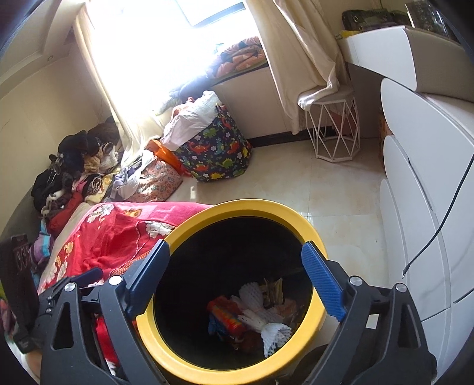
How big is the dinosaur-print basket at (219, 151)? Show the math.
True size ≈ 49.8 cm
Edges: (195, 177), (238, 129)
Apparent size = √((238 − 195)² + (177 − 129)²) = 64 px
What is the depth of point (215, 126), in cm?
113.5
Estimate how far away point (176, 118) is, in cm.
109.7
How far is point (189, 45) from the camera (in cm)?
125.1
